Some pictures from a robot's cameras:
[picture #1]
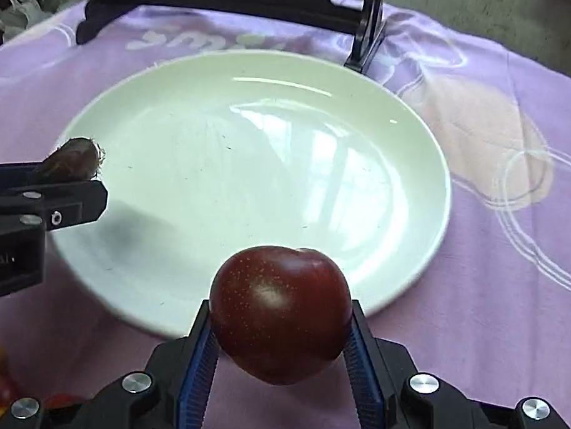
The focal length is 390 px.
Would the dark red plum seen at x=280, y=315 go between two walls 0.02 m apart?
nope

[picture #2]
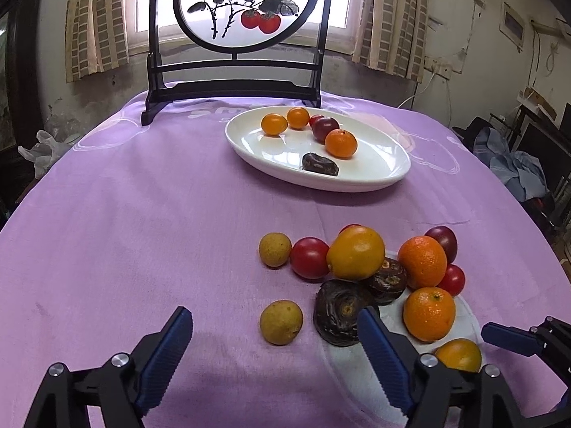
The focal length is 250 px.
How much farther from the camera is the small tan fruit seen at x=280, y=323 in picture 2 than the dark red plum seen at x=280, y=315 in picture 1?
0.047 m

